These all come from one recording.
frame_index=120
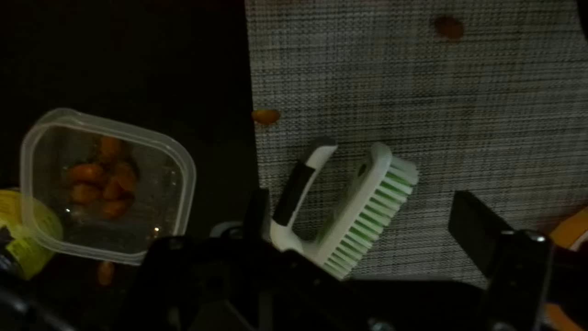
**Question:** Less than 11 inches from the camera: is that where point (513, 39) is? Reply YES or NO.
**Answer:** YES

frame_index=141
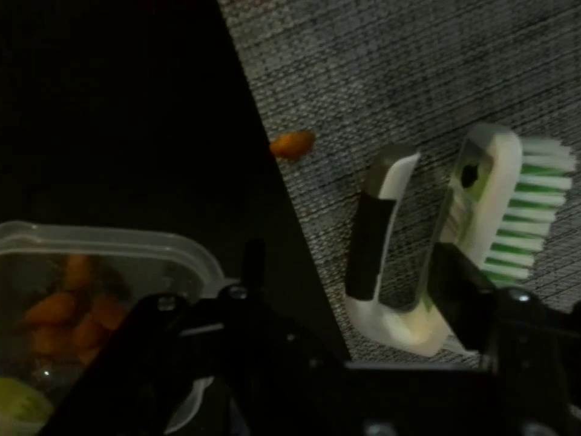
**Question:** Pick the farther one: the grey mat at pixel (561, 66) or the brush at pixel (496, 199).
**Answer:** the grey mat

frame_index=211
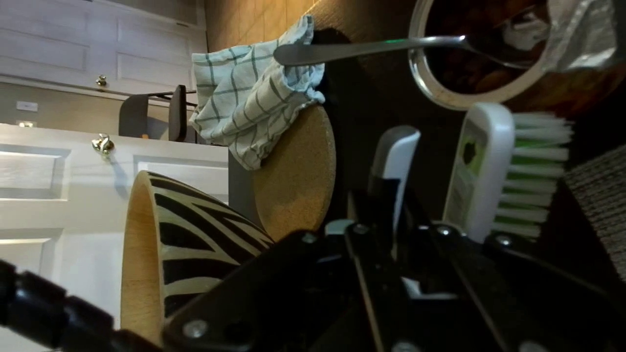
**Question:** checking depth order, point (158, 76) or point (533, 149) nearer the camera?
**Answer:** point (533, 149)

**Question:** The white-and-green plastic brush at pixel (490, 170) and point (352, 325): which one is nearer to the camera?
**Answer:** point (352, 325)

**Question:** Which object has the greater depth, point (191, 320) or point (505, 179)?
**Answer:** point (505, 179)

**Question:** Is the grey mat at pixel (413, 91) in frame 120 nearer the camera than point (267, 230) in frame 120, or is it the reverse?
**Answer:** point (267, 230) in frame 120

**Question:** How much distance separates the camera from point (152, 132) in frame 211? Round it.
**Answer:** 115 inches

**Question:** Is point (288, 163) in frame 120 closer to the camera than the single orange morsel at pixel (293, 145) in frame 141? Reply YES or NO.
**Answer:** NO

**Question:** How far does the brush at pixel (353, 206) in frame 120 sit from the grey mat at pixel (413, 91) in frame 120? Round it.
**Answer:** 3 inches

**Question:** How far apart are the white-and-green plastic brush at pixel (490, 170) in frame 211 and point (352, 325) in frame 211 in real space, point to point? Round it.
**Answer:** 3 inches

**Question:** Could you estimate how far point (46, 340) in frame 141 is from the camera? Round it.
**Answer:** 7 inches

